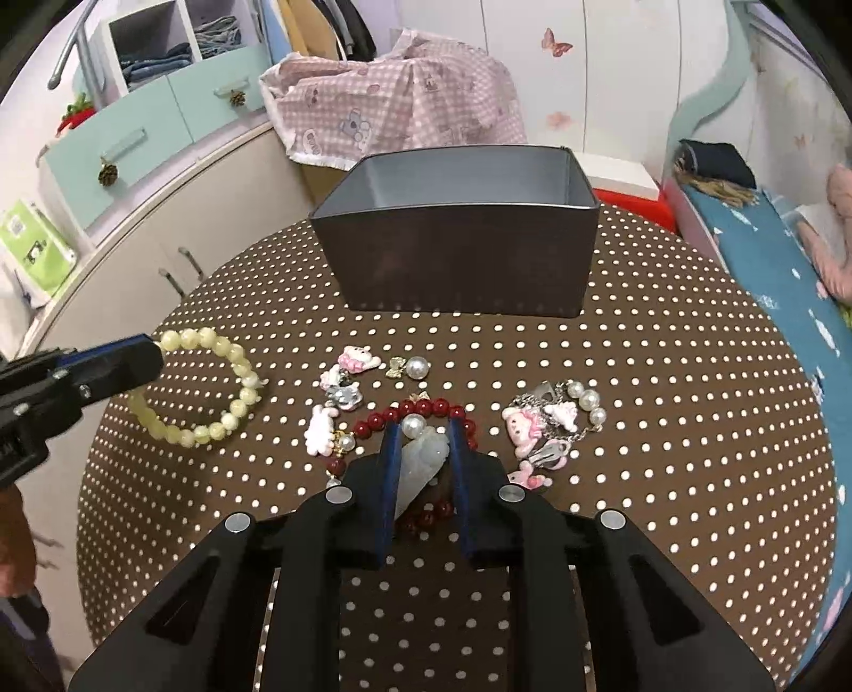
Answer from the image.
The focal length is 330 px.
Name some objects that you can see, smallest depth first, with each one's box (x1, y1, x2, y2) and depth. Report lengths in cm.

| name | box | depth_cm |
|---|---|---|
| silver charm bracelet | [510, 380, 607, 468] | 13.1 |
| black metal box | [310, 145, 600, 317] | 13.8 |
| red bead bracelet | [353, 398, 478, 450] | 14.9 |
| pink checkered cloth | [260, 29, 526, 170] | 56.7 |
| white box | [575, 152, 660, 201] | 91.6 |

